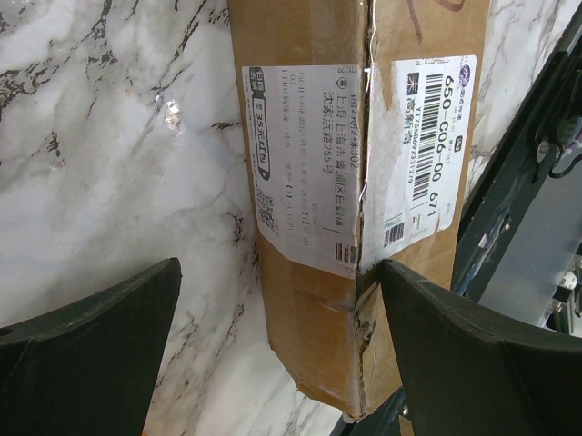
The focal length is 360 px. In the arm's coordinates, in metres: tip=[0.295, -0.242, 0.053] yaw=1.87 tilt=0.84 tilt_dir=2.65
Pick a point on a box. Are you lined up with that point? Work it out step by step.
Box: at (358, 90)
Where the gripper would land, going straight down: (232, 240)
Gap right in the image ≈ 0.005 m
Gap up in the image ≈ 0.068 m
Image right, in the arm's axes = (cos(yaw), sin(yaw)) = (cos(1.87), sin(1.87)) = (-0.295, 0.956)
Image up, in the arm's axes = (-sin(yaw), cos(yaw)) = (-0.956, -0.295)
Move = gap right · image right + gap up · image up = 0.005 · (-0.295, 0.956) + 0.068 · (-0.956, -0.295) = (-0.066, -0.015) m
Goal = tip + move = (0.295, -0.242) + (-0.066, -0.015) = (0.229, -0.257) m
Distance to move = √((-0.066)² + (-0.015)²) = 0.068 m
Lined up (within 0.02 m)? 0.068 ≥ 0.02, so no
